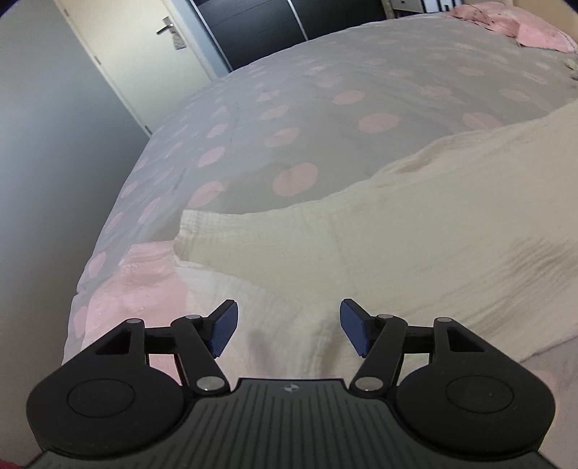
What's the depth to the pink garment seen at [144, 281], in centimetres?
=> Looking through the camera, the pink garment seen at [144, 281] is about 26.9 cm away.
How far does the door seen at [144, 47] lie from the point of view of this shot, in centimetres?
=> The estimated depth of the door seen at [144, 47] from the camera is 153.2 cm.
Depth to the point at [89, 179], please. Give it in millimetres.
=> Measured from the camera, the point at [89, 179] is 1384 mm away.
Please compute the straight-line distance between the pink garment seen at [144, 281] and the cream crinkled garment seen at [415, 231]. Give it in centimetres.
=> The vector from the pink garment seen at [144, 281] to the cream crinkled garment seen at [415, 231] has a length of 30.2 cm.
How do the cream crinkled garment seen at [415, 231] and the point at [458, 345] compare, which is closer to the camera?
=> Looking at the cream crinkled garment seen at [415, 231] and the point at [458, 345], the camera sits closer to the point at [458, 345].
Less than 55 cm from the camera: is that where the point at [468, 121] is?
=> Yes
